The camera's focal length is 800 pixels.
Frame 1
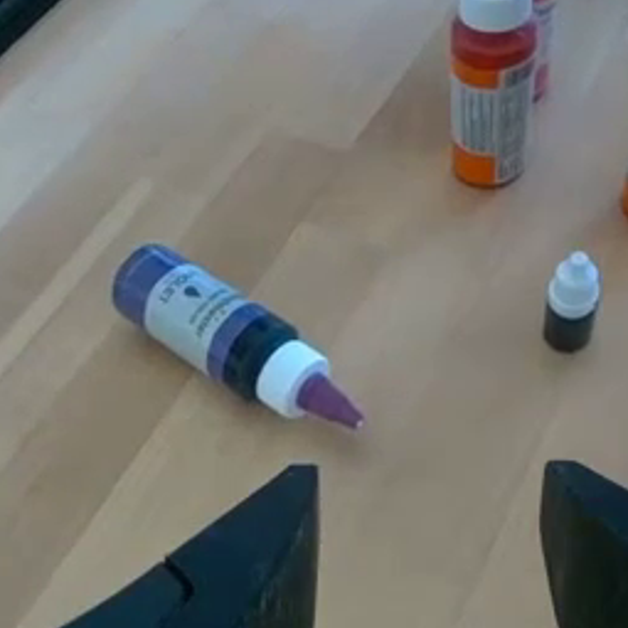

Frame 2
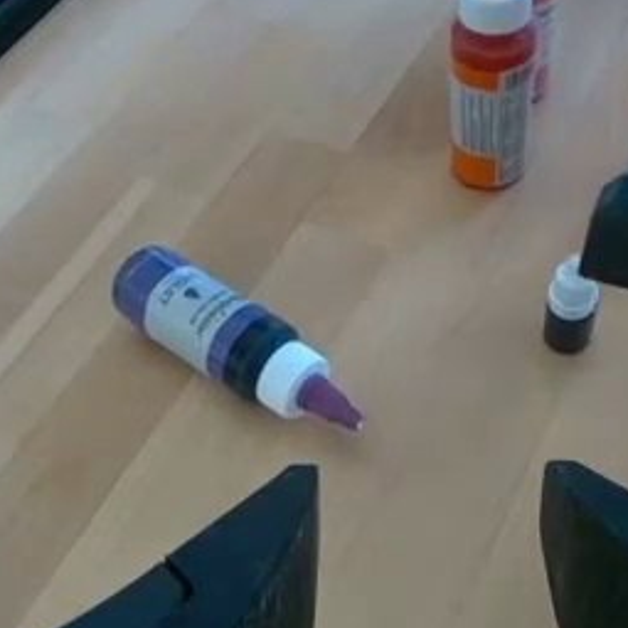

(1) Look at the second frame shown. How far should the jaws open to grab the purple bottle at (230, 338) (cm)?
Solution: 3.4 cm
